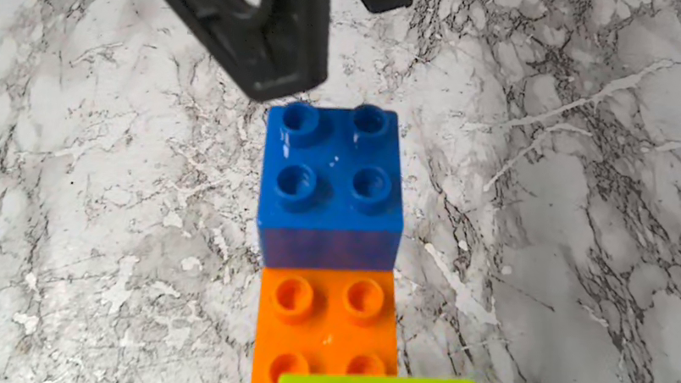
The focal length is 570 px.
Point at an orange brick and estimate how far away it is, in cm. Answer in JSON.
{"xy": [324, 330], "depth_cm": 11.8}
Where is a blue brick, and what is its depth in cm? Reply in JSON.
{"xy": [329, 178], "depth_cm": 12.1}
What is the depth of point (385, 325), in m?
0.118
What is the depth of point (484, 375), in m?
0.253
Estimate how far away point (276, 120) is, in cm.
12.9
